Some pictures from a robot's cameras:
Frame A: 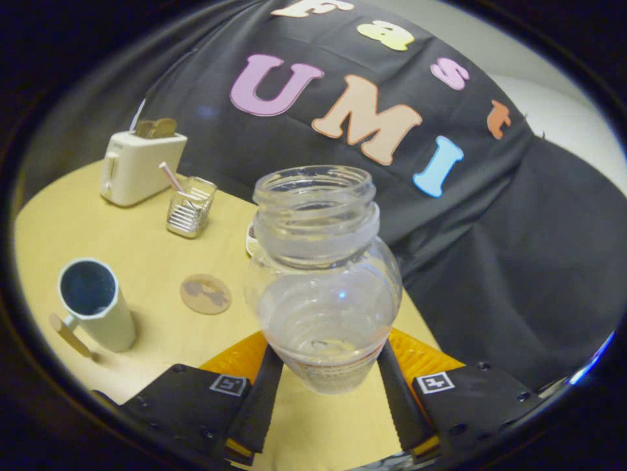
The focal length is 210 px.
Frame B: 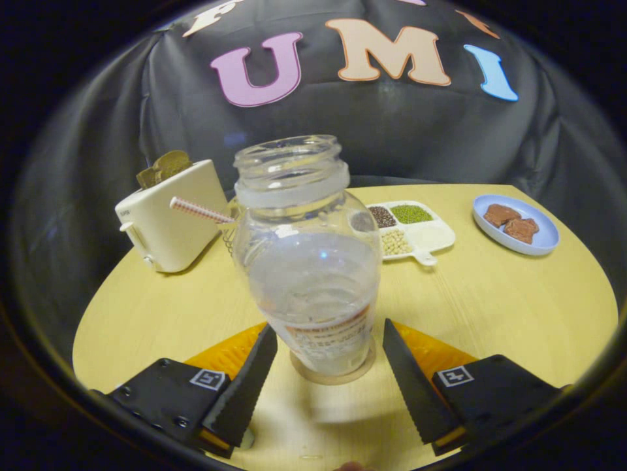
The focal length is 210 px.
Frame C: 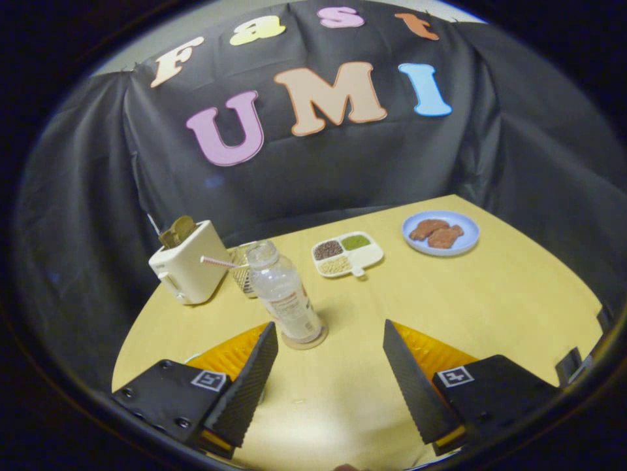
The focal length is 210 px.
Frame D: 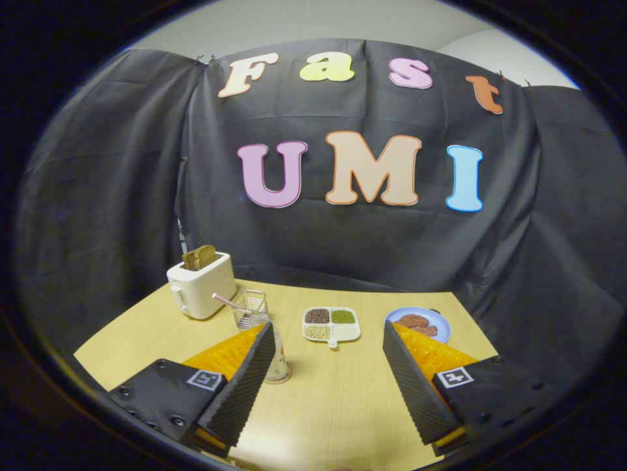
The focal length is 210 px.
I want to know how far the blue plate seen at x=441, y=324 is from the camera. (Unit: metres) 0.462 m
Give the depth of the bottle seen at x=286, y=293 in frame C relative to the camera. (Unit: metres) 0.235 m
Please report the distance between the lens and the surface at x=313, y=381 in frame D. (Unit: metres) 0.346 m
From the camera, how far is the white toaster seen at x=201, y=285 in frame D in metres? 0.523 m
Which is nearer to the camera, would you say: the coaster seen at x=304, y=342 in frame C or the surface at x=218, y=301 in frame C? the coaster seen at x=304, y=342 in frame C
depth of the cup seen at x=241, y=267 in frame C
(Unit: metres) 0.415 m
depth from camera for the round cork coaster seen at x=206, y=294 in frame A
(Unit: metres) 0.289 m
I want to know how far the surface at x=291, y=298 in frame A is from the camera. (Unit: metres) 0.074 m
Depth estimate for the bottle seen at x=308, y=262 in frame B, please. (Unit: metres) 0.070 m
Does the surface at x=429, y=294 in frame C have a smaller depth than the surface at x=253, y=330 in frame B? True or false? false
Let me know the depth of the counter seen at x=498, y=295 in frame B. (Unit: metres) 0.175 m
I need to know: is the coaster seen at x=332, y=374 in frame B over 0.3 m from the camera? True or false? false
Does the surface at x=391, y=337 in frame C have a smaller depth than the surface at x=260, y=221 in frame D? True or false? true
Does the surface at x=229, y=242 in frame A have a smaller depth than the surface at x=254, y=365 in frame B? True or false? false
